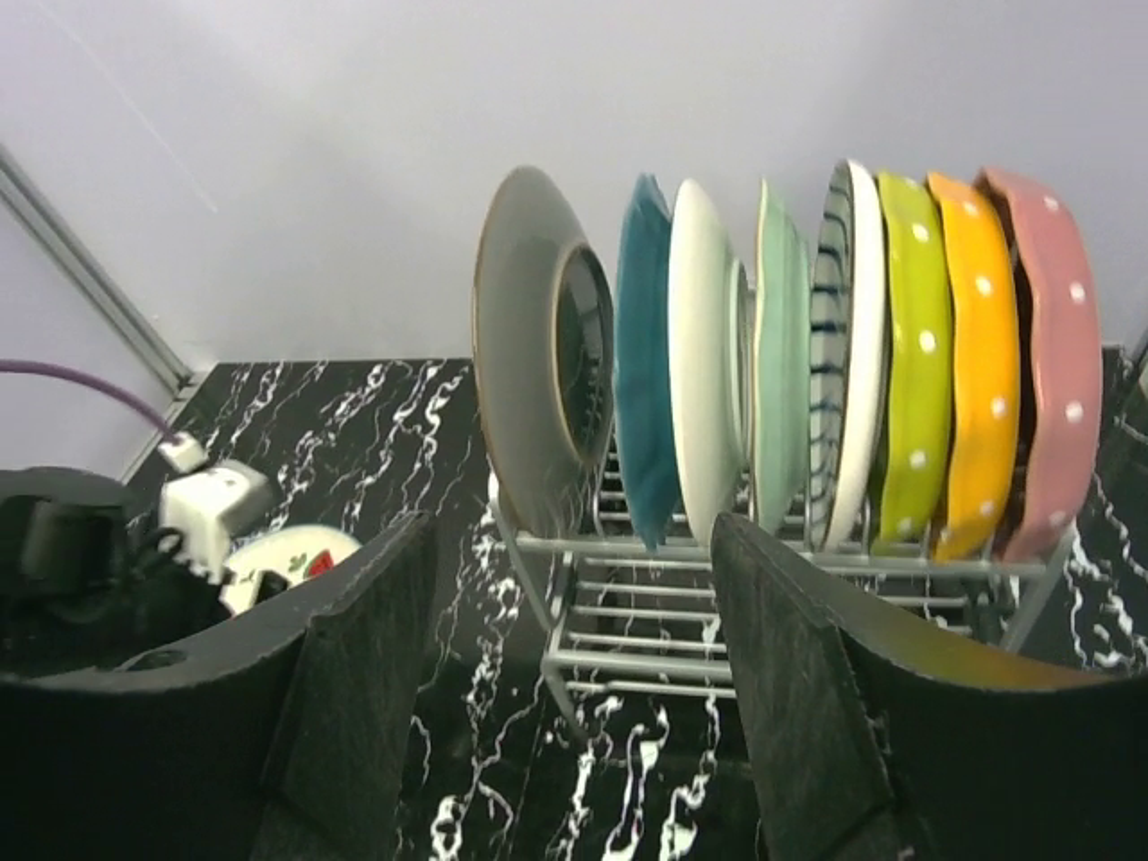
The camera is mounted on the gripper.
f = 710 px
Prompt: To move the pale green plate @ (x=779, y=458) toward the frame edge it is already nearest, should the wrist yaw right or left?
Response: left

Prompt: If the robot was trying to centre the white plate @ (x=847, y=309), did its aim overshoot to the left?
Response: yes

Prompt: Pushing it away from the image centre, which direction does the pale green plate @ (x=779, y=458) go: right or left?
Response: right

